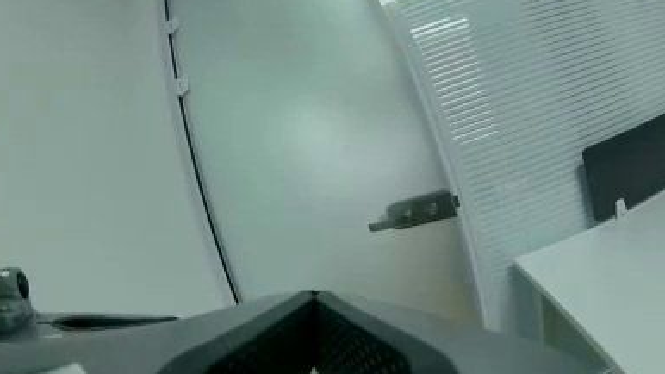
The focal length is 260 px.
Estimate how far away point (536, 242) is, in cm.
62.9
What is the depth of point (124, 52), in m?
1.06
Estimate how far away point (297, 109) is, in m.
0.85
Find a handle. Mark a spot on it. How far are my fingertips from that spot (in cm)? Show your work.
Where the fingertips would meet: pixel (298, 289), depth ~ 10.7 cm
Handle: pixel (416, 214), depth ~ 73.1 cm
Ahead = object depth - fingertip depth = 73.1 - 10.7 = 62.4 cm
Right of the fingertips ~ 30.6 cm
Down from the fingertips ~ 8.6 cm
Straight-line distance = sqrt(ahead**2 + right**2 + down**2) = sqrt(62.4**2 + 30.6**2 + 8.6**2) = 70.0 cm
